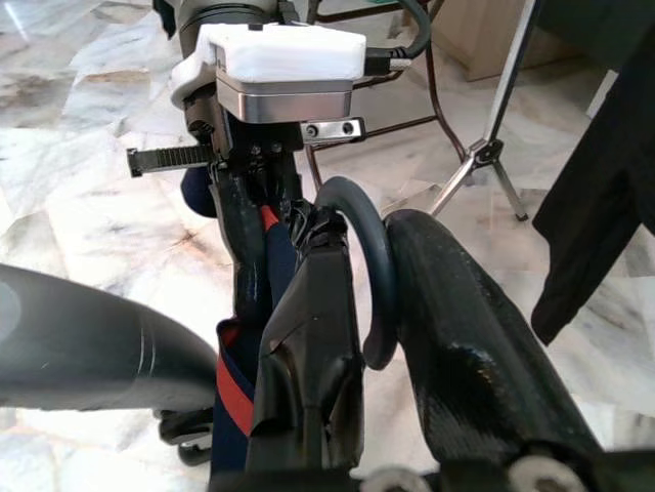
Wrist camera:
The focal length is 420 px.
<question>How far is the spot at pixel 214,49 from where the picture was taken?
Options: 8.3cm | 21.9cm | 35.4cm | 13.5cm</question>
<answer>13.5cm</answer>
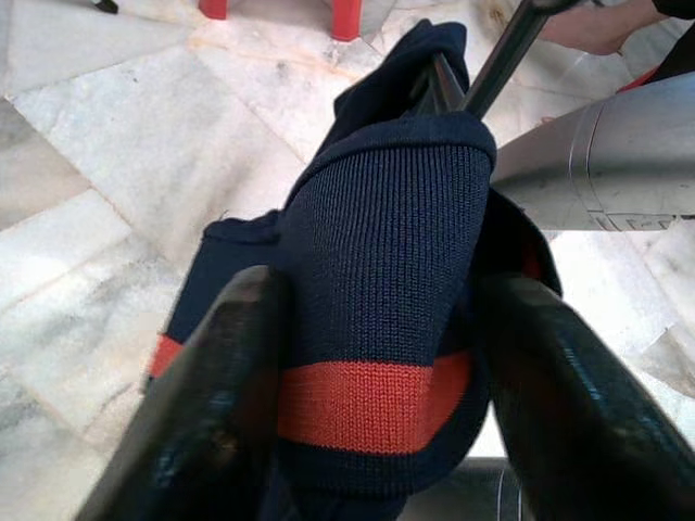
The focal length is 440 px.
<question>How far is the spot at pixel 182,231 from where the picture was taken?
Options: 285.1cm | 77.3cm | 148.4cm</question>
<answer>77.3cm</answer>
